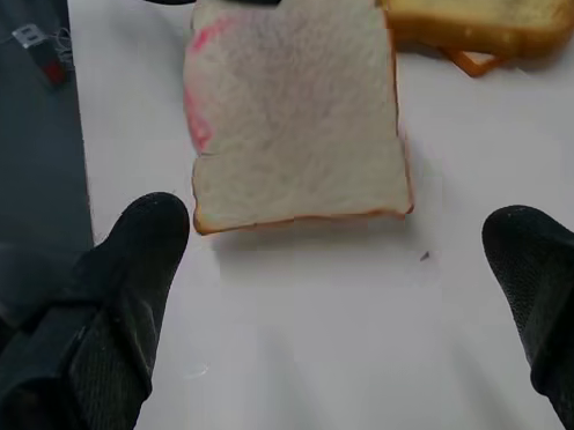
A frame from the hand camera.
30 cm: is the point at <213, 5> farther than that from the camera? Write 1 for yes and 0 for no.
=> 0
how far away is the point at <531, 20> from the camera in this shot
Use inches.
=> 11.6 in
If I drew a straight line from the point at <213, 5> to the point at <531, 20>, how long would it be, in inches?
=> 8.5 in
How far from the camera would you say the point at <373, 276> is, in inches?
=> 8.9 in
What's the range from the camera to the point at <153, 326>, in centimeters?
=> 8.3 cm
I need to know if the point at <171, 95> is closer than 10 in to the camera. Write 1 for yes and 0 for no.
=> 0
